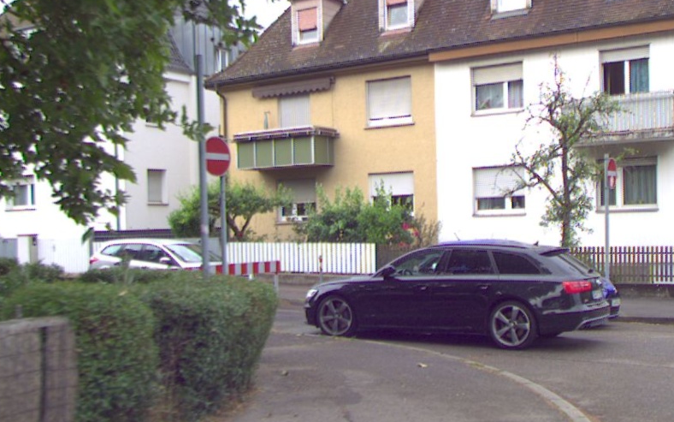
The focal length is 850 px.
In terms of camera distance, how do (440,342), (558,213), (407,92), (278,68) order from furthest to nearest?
1. (278,68)
2. (407,92)
3. (558,213)
4. (440,342)

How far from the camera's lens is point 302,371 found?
8.72 m

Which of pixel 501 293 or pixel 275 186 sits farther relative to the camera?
pixel 275 186

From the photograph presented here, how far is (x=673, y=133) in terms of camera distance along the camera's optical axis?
21425 mm

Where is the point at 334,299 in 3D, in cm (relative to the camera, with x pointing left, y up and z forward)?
(2, -134, 1335)

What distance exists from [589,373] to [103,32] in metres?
6.35

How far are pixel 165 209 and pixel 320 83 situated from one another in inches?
401

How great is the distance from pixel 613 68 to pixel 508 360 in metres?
18.3

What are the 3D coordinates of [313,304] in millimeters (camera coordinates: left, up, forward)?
(361, -1422, 13429)

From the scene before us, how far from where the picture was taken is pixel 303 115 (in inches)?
1129

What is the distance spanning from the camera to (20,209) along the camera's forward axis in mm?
36543

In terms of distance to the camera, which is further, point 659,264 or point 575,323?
point 659,264

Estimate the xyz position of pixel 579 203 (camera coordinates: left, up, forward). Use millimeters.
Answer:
(-6055, 183, 21023)

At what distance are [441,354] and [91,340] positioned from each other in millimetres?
5859

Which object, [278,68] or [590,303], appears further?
[278,68]

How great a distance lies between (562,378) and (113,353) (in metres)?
5.74

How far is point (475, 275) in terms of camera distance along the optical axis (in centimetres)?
1211

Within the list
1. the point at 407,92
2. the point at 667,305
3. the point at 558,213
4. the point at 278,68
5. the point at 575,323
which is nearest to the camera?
the point at 575,323

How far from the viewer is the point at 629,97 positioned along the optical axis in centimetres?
2155

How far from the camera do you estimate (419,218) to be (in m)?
24.2

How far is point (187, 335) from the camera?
5978mm

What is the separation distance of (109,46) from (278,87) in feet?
71.0

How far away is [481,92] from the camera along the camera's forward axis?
25.4 m
